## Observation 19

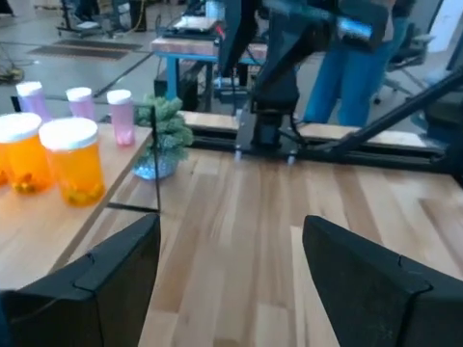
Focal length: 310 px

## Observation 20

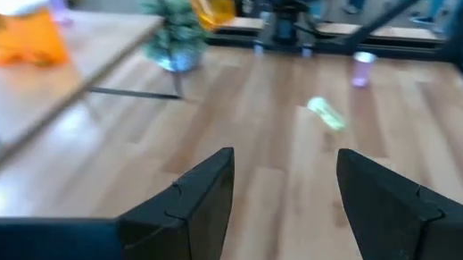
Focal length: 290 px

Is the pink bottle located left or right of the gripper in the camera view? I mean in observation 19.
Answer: Left.
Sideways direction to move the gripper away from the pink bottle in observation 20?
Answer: Left.
